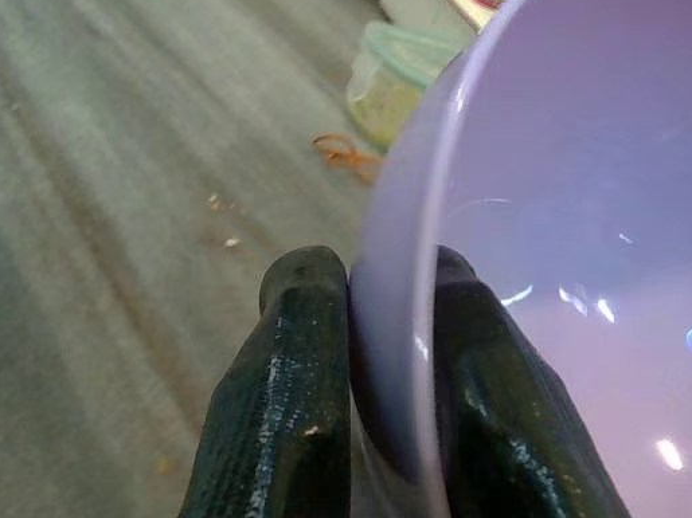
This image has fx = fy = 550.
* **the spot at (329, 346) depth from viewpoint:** 6 cm
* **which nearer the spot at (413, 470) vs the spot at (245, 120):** the spot at (413, 470)
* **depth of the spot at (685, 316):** 15 cm
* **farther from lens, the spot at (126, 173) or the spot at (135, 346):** the spot at (126, 173)
